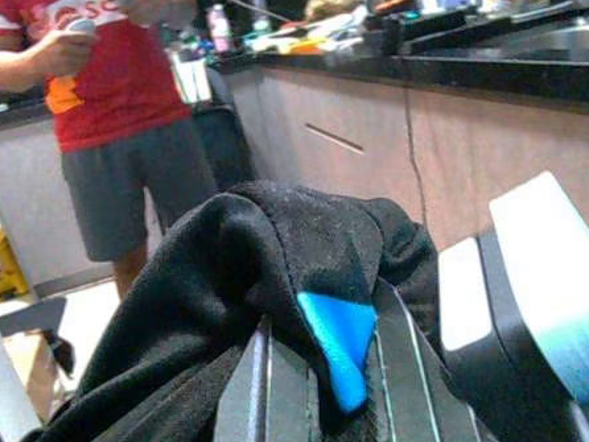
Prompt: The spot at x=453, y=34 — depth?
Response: About 99.3 cm.

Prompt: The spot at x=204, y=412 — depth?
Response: About 9.1 cm.

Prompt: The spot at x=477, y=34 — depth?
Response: About 99.4 cm.

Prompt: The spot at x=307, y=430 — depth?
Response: About 6.9 cm.

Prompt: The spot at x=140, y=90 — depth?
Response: About 117.1 cm.

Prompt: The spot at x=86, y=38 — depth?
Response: About 103.7 cm.

